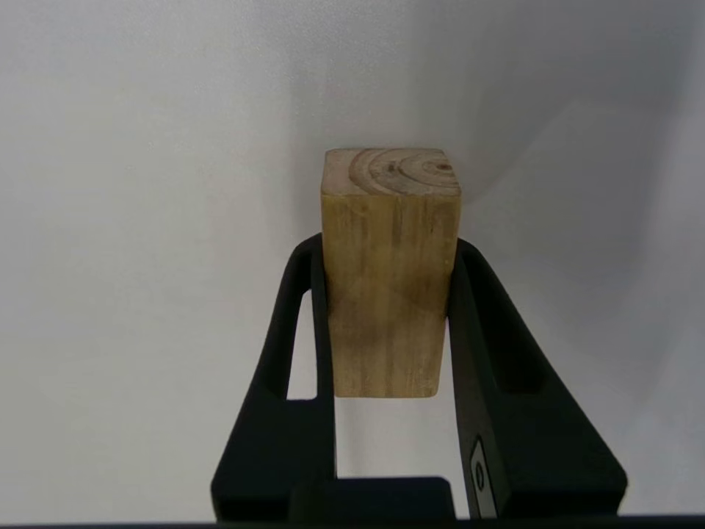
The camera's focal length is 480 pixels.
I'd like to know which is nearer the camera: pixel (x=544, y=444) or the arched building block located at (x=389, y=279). Pixel (x=544, y=444).
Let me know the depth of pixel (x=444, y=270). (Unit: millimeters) 100 millimeters.
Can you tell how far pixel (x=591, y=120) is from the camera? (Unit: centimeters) 11.5 centimeters.
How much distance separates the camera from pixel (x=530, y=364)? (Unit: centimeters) 8.0 centimeters.
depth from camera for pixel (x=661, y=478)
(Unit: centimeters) 17.5 centimeters.
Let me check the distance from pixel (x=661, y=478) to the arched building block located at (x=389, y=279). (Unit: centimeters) 15.2 centimeters.
